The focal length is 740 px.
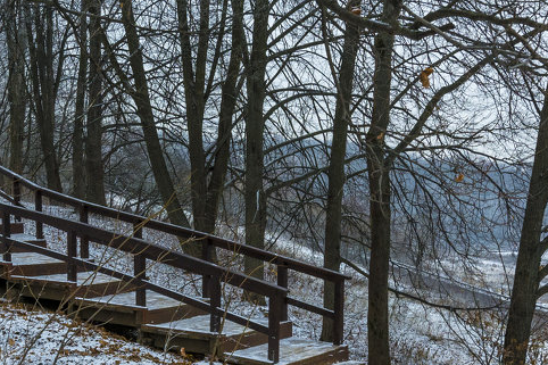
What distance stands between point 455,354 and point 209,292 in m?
8.21

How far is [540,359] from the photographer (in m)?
6.63

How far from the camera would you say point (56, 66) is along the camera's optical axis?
18811mm

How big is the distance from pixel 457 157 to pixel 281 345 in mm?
3128

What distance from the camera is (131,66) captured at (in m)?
13.2

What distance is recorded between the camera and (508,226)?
9.74 meters

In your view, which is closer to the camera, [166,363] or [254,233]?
[166,363]

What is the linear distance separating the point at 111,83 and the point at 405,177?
16.1 ft

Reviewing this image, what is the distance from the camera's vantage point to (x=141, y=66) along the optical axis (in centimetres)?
1296

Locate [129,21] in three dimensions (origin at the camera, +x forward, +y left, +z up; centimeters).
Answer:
(1156, 222, 241)

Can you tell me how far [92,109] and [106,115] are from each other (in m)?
0.42

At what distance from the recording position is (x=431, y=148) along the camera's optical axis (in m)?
6.36

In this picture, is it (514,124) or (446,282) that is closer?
(514,124)

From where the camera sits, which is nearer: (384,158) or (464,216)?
(384,158)

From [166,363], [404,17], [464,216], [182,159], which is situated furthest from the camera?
[182,159]

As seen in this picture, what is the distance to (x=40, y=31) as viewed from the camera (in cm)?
1570

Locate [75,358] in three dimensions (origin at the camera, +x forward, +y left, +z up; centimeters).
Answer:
(693, 193, -171)

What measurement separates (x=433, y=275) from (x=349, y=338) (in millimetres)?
2362

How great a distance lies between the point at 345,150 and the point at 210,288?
4032mm

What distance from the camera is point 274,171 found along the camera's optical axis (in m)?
12.9

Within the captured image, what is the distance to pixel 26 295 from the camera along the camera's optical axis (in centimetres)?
882

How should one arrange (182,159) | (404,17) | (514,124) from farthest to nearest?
(182,159) > (514,124) > (404,17)

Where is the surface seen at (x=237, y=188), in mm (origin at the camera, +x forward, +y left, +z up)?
(13407, 678, -133)
